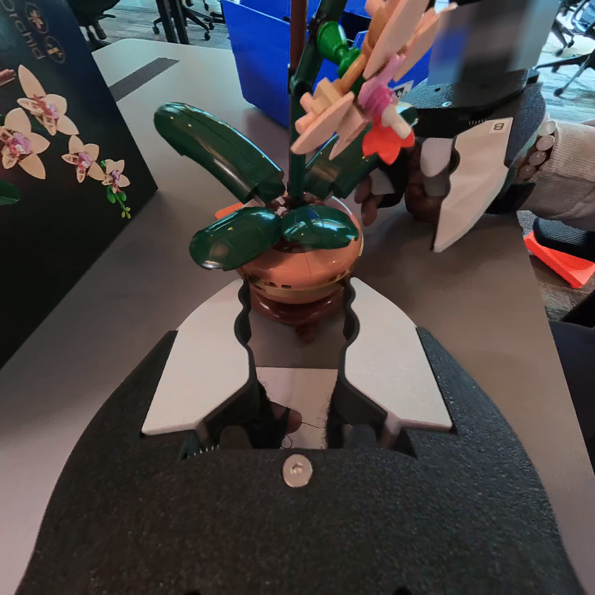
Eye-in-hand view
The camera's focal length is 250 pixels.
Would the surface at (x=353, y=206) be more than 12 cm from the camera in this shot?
yep
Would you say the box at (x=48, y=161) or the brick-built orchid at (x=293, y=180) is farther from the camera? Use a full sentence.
Comparing the brick-built orchid at (x=293, y=180) and the box at (x=48, y=161), the more distant object is the box.
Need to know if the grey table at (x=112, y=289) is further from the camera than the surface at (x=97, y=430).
yep
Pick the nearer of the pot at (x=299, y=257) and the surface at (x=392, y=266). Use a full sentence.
In the comparison between the pot at (x=299, y=257) and the surface at (x=392, y=266), the closer to the camera is the pot at (x=299, y=257).
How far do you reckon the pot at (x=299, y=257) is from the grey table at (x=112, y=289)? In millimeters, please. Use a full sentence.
The distance of the pot at (x=299, y=257) from the grey table at (x=112, y=289) is about 169 mm.
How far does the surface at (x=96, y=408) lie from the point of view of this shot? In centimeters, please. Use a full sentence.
The estimated depth of the surface at (x=96, y=408) from the camera is 15.6 cm.
